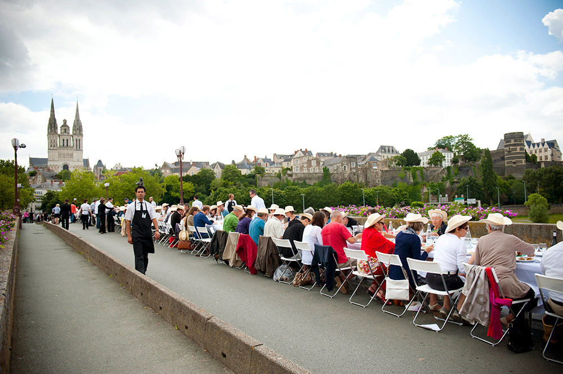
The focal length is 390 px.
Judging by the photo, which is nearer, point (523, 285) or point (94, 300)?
point (523, 285)

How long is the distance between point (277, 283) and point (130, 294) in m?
2.64

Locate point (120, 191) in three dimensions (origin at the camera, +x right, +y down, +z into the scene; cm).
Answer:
(-2361, 66, 5766)

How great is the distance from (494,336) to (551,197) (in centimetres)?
8454

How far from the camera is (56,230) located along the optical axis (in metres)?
20.1

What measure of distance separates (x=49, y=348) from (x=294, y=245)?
4283mm

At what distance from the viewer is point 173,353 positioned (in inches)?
163

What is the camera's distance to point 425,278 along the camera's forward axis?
520 cm

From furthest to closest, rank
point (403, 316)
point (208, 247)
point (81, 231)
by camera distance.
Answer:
point (81, 231) > point (208, 247) > point (403, 316)

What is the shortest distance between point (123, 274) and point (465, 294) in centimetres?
571

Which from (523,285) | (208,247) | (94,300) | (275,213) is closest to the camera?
(523,285)

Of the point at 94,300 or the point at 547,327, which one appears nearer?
the point at 547,327

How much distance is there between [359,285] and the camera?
671 centimetres

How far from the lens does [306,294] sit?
261 inches

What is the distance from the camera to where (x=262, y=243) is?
26.4ft

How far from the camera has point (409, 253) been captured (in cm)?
554

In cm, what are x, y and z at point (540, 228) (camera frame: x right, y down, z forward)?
(591, 95, 895)

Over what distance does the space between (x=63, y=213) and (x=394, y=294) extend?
67.3ft

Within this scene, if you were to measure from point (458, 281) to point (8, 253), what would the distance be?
8324 millimetres

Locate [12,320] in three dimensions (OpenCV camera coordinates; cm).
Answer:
(-366, 182, 534)

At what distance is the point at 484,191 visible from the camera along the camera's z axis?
78250 mm

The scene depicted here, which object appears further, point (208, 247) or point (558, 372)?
point (208, 247)

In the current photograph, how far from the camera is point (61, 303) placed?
6.37m
